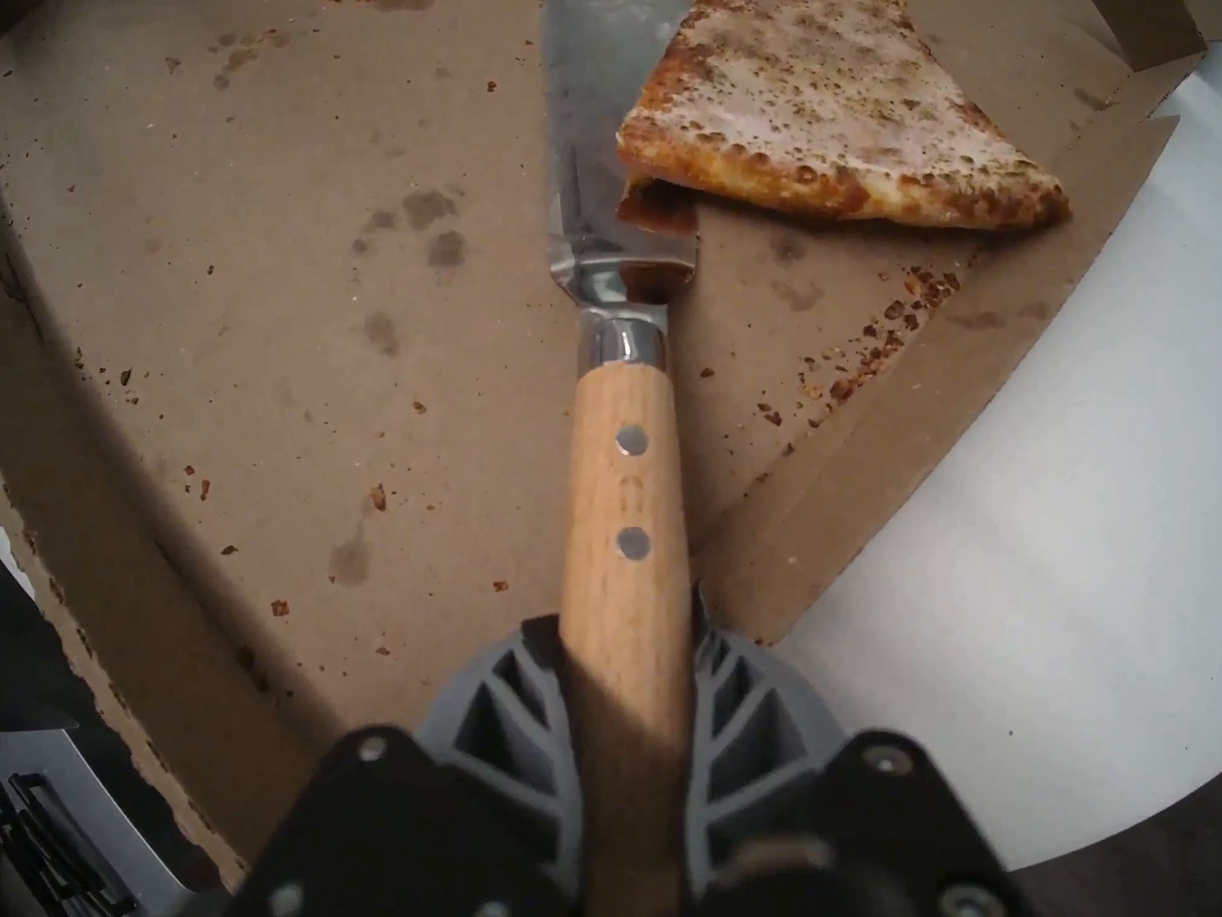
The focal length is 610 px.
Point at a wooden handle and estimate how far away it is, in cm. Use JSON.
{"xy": [626, 599], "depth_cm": 9.6}
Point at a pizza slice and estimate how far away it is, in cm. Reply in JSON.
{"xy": [799, 94], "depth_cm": 17.7}
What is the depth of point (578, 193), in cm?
16.9
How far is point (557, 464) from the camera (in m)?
0.15
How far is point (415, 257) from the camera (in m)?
0.17
